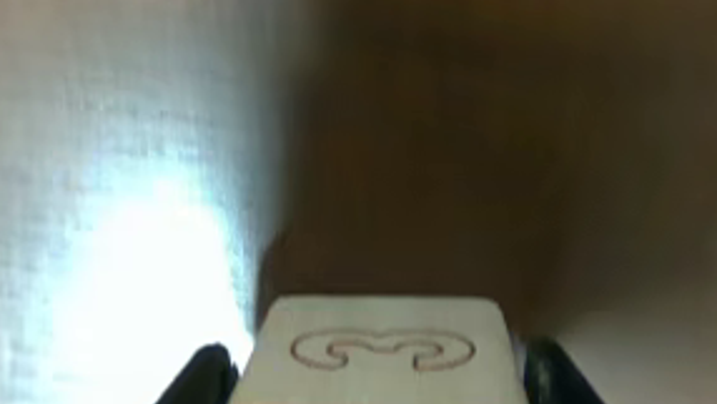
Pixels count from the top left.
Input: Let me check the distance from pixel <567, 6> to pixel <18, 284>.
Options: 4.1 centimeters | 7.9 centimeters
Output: 7.9 centimeters
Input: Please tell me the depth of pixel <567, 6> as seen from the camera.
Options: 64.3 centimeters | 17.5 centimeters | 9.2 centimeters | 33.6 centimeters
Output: 9.2 centimeters
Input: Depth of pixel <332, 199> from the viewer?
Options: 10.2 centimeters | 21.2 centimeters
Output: 10.2 centimeters
